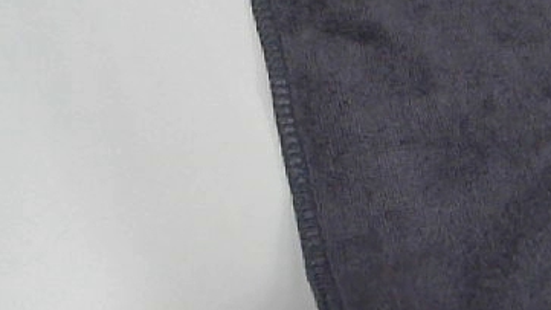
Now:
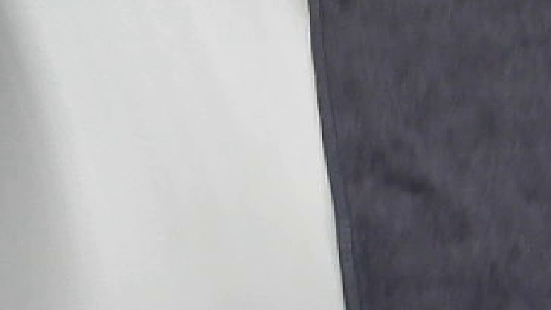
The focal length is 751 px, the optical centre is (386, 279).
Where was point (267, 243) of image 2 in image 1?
[185, 106]
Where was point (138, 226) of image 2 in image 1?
[21, 92]
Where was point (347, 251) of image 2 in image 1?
[284, 110]
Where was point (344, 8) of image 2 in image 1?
out of view
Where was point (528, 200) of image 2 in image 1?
[502, 44]
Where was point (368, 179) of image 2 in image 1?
[307, 27]
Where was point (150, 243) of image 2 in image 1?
[37, 111]
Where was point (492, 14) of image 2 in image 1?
out of view
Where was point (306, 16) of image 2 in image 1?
out of view
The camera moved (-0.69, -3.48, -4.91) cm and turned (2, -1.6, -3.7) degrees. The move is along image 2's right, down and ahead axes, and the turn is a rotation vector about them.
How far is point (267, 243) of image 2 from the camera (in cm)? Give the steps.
Same point in image 1: (185, 106)
Lens distortion: small
Corrected for the turn = (185, 106) rotated by (-2, 1.6, 3.7) degrees = (219, 123)
Disparity in y = 123 - 243 = -120 px
Pixels from centre = 123 - 279 = -156 px
Depth = (focal length * move down - pixels from centre * move ahead) / disparity = (751 * (-3.48) - (-156) * (-4.91)) / (-120) = (-2613.48 - 765.96) / (-120) = -3379.44 / (-120) = 28.2 cm
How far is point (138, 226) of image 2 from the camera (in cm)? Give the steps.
Same point in image 1: (21, 92)
Lens distortion: small
Corrected for the turn = (21, 92) rotated by (-2, 1.6, 3.7) degrees = (61, 100)
Disparity in y = 100 - 226 = -126 px
Pixels from centre = 100 - 279 = -179 px
Depth = (focal length * move down - pixels from centre * move ahead) / disparity = (751 * (-3.48) - (-179) * (-4.91)) / (-126) = (-2613.48 - 878.89) / (-126) = -3492.37 / (-126) = 27.7 cm
